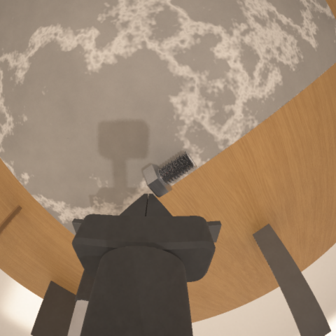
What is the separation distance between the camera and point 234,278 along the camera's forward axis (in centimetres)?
193.3

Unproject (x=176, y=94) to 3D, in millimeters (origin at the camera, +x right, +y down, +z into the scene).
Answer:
(8, -70, 153)

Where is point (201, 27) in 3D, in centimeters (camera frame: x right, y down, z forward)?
(3.6, -13.8, 12.5)

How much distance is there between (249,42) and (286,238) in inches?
92.93

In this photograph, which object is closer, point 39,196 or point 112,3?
point 112,3

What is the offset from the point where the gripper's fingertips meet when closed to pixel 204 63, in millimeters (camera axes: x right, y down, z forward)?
(57, -130, -35)

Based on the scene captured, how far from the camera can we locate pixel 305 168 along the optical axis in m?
1.259

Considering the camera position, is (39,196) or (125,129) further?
(39,196)

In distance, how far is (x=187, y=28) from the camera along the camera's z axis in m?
0.125

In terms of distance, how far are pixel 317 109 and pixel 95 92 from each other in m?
1.713

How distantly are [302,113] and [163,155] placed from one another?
148.0 cm

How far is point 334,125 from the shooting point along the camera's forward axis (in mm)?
1097

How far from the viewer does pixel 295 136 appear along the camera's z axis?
112.1 cm

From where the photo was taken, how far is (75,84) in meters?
0.139

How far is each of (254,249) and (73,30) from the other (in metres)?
2.200

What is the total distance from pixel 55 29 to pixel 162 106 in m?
0.151

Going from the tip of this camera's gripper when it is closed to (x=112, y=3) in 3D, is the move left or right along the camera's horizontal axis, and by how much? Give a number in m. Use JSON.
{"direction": "left", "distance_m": 0.032}

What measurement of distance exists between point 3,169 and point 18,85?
1.631 m

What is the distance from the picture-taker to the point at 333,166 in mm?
1294

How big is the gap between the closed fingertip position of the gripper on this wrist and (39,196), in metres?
0.161

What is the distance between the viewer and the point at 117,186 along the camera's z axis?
0.190 m

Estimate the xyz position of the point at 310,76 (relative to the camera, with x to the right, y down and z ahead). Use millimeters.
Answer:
(191, -119, 145)

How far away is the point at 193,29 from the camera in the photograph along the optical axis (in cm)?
12.6
